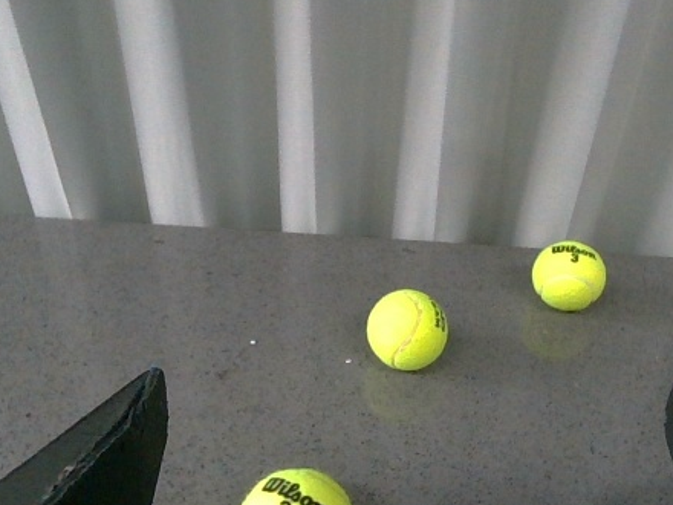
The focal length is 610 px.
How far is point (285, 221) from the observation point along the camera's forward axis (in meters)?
0.728

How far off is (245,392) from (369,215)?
1.005ft

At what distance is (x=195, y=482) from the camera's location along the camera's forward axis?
408mm

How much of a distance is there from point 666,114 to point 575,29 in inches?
5.63

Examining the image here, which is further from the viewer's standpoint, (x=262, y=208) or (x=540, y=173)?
(x=262, y=208)

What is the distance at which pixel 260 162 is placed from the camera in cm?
70.4

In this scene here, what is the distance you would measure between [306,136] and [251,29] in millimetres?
120

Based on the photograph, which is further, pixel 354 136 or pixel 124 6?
pixel 354 136

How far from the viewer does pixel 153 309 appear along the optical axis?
58.0 centimetres

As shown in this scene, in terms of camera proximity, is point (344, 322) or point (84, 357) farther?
point (344, 322)

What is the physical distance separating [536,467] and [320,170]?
382 millimetres

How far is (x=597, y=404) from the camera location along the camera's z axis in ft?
1.596

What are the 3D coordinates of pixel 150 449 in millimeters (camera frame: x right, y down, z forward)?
(-28, 30, 93)

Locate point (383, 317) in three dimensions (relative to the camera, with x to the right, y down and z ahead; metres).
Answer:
(0.038, 0.053, 0.497)

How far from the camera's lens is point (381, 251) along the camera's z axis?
69.4cm

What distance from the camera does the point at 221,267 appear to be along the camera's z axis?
0.651 meters

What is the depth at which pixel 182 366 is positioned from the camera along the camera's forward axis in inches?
20.12

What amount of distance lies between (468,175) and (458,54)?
0.451 ft

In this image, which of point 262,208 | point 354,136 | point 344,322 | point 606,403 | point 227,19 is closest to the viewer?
point 606,403

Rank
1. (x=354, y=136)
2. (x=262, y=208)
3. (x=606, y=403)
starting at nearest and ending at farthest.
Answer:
1. (x=606, y=403)
2. (x=354, y=136)
3. (x=262, y=208)

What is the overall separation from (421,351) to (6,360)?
0.343 meters

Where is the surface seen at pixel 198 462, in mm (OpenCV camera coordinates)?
(-96, 146, 424)

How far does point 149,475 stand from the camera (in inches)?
3.64
